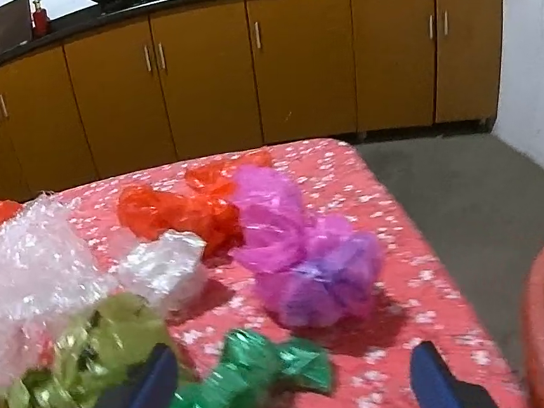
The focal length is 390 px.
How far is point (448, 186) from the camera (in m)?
1.368
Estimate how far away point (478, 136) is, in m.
1.739
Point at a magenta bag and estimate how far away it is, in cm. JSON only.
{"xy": [317, 271], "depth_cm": 19.8}
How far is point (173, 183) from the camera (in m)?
0.427
